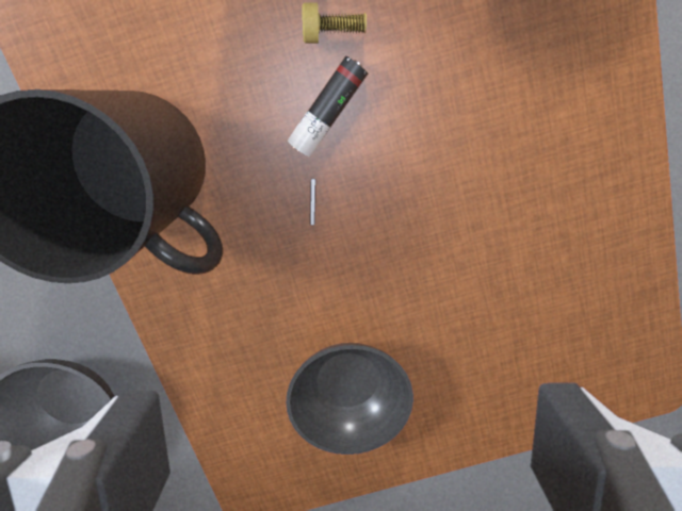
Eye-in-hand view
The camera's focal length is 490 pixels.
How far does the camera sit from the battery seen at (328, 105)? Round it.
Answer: approximately 31 cm
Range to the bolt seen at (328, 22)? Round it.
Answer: approximately 30 cm
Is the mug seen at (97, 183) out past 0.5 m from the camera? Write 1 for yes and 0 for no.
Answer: 0
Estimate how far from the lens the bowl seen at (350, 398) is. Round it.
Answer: approximately 39 cm
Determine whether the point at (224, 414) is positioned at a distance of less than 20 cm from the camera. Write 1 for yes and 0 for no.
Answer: 0
